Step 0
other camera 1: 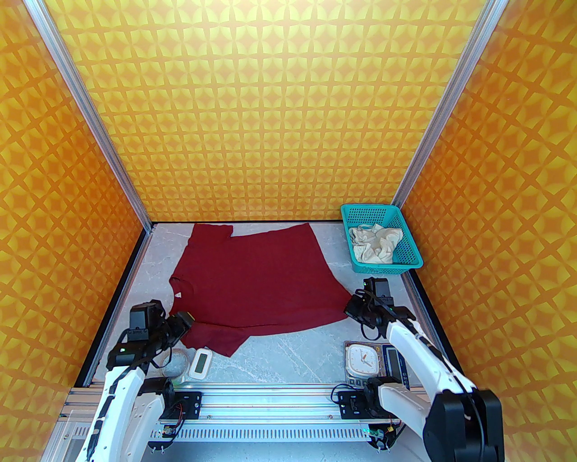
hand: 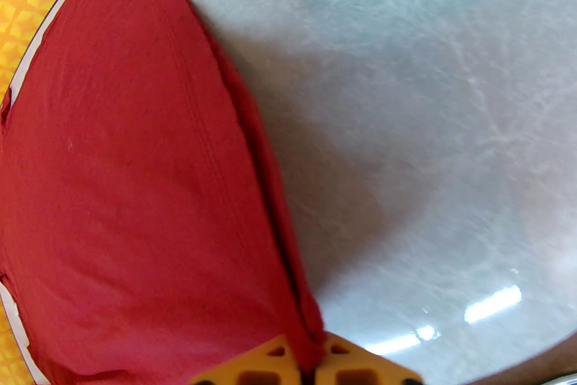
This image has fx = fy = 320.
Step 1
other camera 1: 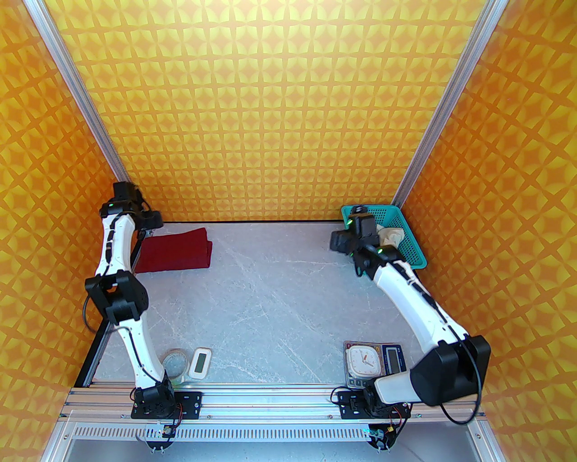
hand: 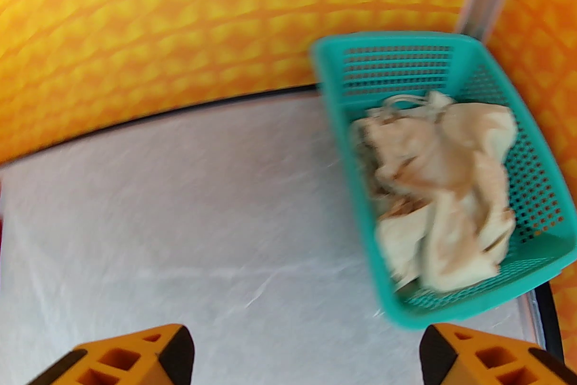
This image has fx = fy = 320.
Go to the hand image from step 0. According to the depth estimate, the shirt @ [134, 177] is 20 cm from the camera.
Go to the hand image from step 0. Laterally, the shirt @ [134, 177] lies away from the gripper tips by 11 cm to the left.
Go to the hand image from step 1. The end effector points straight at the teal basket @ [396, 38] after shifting 13 cm to the right and 7 cm up.
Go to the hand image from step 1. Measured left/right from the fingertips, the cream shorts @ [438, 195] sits 12 cm to the right.
